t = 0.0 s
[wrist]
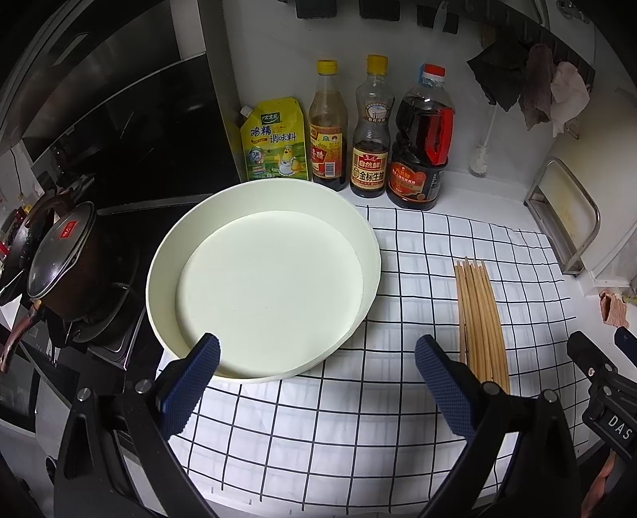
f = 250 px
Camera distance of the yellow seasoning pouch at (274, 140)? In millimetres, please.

414

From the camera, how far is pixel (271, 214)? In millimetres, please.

382

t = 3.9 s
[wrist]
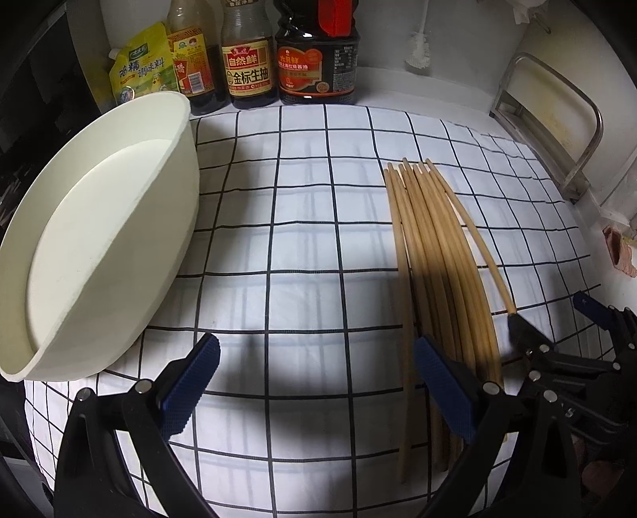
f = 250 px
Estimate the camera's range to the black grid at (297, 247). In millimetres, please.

166

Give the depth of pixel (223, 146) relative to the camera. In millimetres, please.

217

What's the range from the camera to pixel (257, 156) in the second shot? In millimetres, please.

211

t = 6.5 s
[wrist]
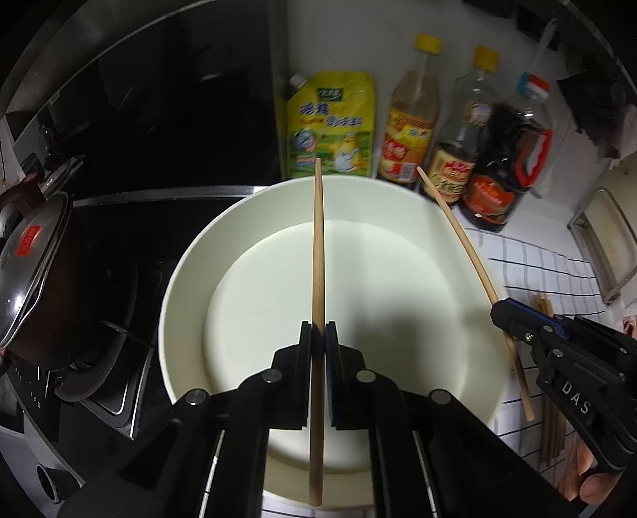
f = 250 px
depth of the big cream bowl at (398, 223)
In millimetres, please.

262

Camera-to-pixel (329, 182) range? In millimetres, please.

248

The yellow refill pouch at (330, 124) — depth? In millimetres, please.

305

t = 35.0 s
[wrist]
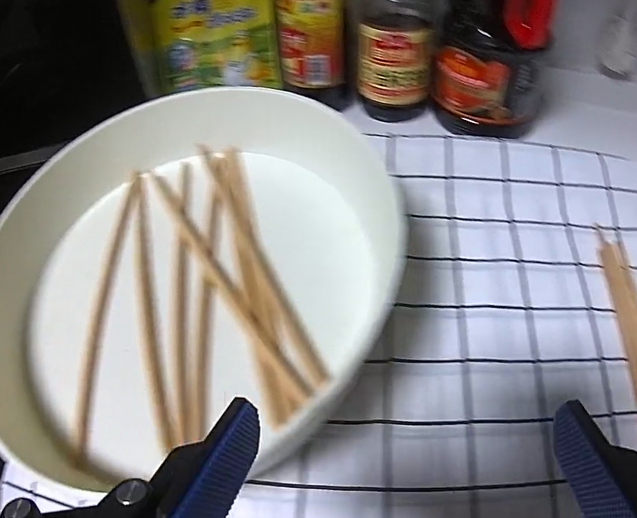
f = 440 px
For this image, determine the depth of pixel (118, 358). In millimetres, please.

250

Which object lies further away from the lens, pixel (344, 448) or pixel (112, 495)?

pixel (344, 448)

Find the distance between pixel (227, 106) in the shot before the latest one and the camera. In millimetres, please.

239

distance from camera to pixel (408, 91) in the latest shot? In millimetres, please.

373

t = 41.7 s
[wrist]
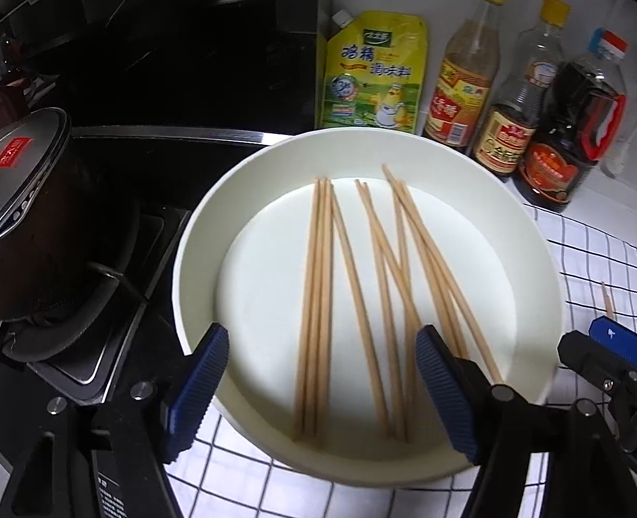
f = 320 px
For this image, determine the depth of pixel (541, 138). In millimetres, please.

297

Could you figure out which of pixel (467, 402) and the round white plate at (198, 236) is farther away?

round white plate at (198, 236)

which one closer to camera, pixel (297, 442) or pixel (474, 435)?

pixel (474, 435)

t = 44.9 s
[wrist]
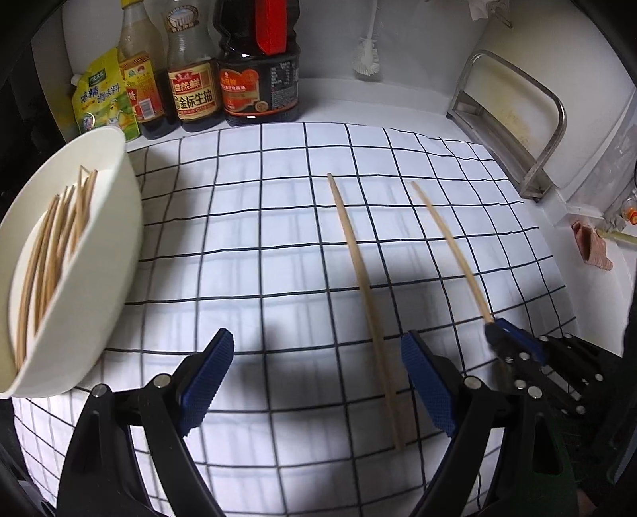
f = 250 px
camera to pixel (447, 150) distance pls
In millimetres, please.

256

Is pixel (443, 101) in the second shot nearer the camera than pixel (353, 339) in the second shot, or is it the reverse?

pixel (353, 339) in the second shot

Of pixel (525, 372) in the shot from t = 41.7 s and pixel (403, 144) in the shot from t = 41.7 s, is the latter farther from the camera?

yep

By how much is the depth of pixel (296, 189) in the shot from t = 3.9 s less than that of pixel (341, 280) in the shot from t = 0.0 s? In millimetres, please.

117

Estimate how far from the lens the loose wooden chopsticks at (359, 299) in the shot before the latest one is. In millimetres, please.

245

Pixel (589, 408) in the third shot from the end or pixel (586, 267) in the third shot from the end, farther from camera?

pixel (586, 267) in the third shot from the end

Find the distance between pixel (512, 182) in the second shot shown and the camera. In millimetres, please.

205

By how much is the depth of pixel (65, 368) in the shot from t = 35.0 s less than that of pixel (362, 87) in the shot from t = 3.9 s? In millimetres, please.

48

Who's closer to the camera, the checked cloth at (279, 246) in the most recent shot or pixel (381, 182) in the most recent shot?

checked cloth at (279, 246) in the most recent shot

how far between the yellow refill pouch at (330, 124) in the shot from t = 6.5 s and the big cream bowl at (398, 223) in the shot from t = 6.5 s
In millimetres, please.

176

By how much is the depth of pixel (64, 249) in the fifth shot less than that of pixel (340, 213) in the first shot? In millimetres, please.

140

